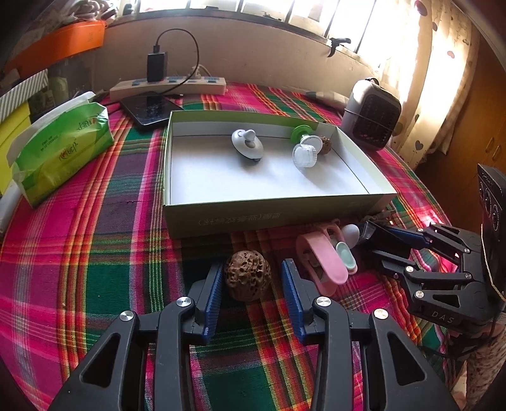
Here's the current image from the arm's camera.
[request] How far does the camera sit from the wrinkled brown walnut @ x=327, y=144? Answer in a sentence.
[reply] The camera sees the wrinkled brown walnut @ x=327, y=144 at a depth of 9.5 inches.
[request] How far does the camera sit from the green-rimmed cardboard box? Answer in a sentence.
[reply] The camera sees the green-rimmed cardboard box at a depth of 6.6 inches.
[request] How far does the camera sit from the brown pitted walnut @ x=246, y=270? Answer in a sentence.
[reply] The camera sees the brown pitted walnut @ x=246, y=270 at a depth of 4.2 inches.
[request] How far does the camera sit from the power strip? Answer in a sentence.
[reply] The camera sees the power strip at a depth of 12.5 inches.
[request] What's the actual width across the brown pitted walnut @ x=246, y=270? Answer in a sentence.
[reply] The brown pitted walnut @ x=246, y=270 has a width of 1.0 inches.
